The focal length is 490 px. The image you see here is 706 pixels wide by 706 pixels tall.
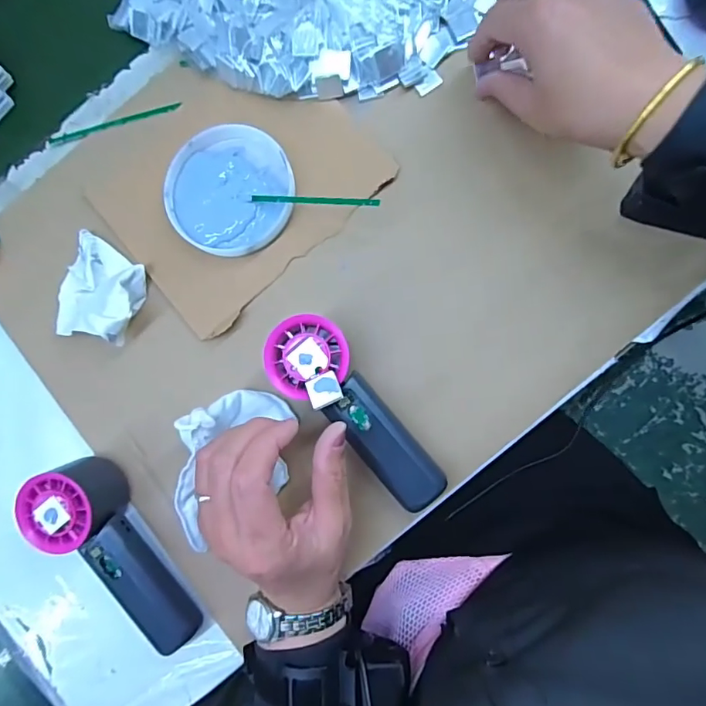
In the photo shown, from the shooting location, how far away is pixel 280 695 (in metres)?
0.32

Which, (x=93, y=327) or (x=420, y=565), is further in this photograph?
(x=420, y=565)

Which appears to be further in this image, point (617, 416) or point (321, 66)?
point (617, 416)

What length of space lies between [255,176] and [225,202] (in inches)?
1.27

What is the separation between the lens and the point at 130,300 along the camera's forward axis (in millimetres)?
388

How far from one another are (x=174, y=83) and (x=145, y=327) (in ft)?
0.68

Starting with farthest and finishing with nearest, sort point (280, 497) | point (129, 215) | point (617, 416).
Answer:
1. point (617, 416)
2. point (129, 215)
3. point (280, 497)

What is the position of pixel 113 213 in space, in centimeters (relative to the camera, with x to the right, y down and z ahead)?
(-19.9, -11.6, 41.0)

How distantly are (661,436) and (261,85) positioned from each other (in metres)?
1.02

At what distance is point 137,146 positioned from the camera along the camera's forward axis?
0.41 meters

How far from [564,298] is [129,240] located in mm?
347

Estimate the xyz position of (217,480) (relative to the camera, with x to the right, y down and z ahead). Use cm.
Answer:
(-7.5, 7.1, 27.1)

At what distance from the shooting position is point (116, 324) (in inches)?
14.55

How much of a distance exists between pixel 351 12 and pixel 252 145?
12.2cm

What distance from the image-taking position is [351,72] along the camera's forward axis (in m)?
0.38

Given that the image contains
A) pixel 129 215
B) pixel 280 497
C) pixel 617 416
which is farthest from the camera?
pixel 617 416

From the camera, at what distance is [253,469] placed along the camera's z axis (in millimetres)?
265

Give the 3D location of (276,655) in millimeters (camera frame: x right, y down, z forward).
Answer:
(-49, 196, 317)

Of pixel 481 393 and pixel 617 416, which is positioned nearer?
pixel 481 393

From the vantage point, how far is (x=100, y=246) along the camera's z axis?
0.40 metres

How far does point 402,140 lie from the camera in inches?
15.16

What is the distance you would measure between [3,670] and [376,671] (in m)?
0.31

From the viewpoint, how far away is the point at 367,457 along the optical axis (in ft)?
1.12
